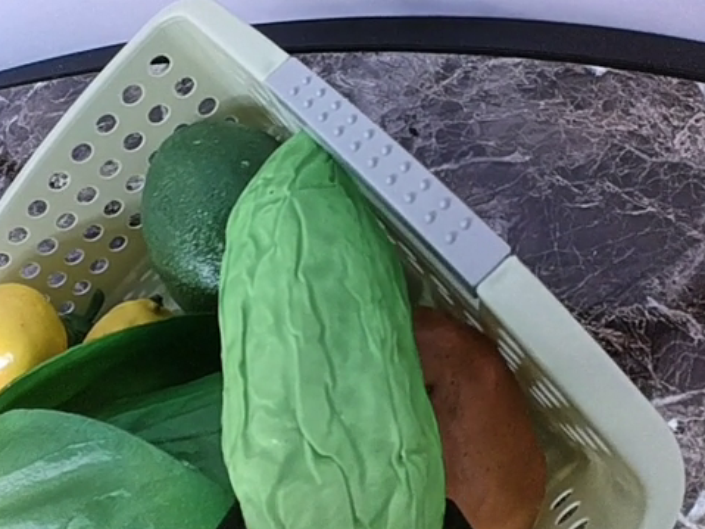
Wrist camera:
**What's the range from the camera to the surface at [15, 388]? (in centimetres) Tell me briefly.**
Roughly 12.1 centimeters from the viewpoint.

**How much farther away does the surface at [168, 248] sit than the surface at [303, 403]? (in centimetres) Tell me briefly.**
Just about 7.7 centimeters.

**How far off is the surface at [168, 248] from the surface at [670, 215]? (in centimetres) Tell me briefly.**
~17.9 centimeters

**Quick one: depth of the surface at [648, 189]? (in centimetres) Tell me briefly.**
Roughly 16.7 centimeters from the viewpoint.

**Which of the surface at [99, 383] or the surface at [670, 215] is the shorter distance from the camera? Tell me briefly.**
It's the surface at [99, 383].

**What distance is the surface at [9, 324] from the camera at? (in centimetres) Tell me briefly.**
I'd estimate 14.6 centimeters.

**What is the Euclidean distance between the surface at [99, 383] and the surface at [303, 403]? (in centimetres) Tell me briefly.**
approx 8.9 centimeters

